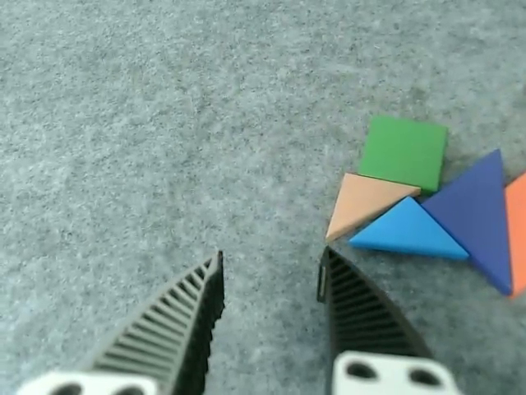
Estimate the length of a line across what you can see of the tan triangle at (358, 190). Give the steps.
True size ≈ 2.3 cm
Edge pixels: (349, 173), (374, 217)
Apparent size = √((374 − 349)² + (217 − 173)²) = 51 px
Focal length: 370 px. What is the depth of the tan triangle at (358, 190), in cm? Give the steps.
Distance from the camera = focal length × true size ÷ apparent size = 370 × 2.3 ÷ 51 = 16.7 cm
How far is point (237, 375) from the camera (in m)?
0.152
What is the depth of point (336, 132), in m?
0.188
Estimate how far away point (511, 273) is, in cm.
13.8
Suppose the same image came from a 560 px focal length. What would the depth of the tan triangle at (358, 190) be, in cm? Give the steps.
Distance from the camera = focal length × true size ÷ apparent size = 560 × 2.3 ÷ 51 = 25.3 cm
